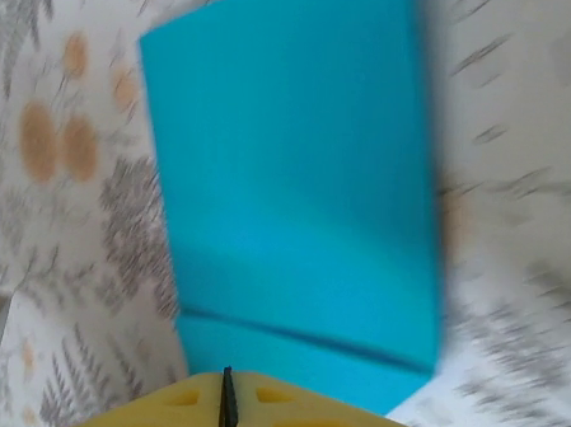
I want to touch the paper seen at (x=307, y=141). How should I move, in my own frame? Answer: right: 21mm, up: 32mm and forward: 54mm
